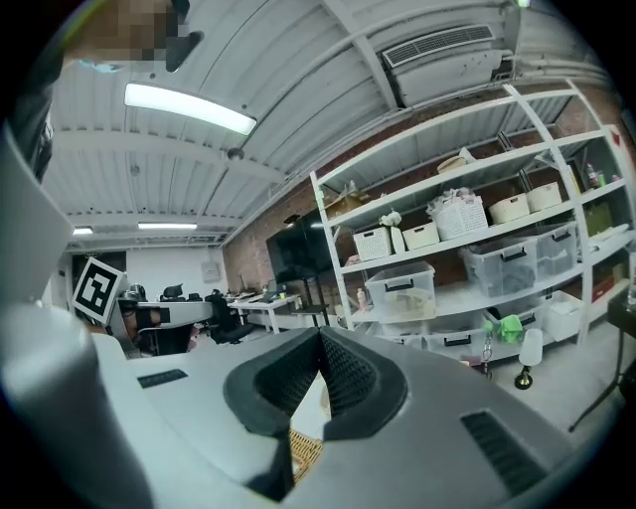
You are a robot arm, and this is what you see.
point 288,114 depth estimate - 1.40 m
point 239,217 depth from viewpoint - 3.66 m
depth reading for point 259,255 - 3.12 m
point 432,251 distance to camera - 0.83 m
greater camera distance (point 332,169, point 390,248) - point 332,169
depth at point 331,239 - 1.29 m
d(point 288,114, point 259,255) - 2.58 m
